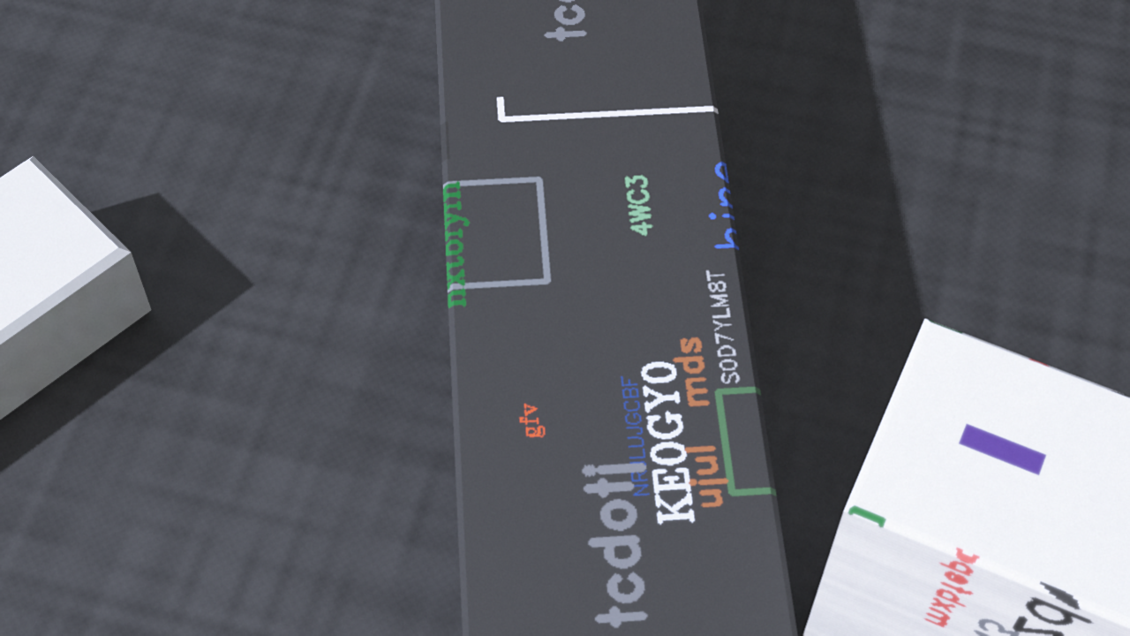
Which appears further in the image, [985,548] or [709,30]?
[709,30]

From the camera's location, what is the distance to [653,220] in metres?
0.253

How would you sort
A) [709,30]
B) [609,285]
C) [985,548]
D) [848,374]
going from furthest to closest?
[709,30] > [848,374] > [609,285] > [985,548]

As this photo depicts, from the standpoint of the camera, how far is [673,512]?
0.748 ft

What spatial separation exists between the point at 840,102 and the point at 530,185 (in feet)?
0.262

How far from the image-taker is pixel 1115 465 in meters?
0.194

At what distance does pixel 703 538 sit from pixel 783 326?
0.225 feet

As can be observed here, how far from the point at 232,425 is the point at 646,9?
9.2 cm

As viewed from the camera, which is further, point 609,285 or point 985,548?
point 609,285

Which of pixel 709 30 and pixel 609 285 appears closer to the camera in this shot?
pixel 609 285

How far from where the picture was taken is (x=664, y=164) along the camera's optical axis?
25.8cm

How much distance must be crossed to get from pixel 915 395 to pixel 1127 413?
0.078 ft

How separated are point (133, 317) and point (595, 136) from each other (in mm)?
82

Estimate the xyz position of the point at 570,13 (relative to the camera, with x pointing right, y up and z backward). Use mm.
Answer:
(1, 48, -274)

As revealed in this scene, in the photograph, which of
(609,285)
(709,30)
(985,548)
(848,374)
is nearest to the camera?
(985,548)

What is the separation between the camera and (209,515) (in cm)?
26.7

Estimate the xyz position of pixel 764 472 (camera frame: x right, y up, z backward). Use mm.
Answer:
(26, -20, -231)

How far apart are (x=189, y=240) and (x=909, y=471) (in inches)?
5.76

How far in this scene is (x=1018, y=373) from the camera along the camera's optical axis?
20.0 cm

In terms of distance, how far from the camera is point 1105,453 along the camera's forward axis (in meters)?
0.194

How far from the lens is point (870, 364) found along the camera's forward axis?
0.283 m

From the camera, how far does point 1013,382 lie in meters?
0.199

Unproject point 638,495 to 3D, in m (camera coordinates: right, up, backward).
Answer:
(0.010, -0.023, -0.229)
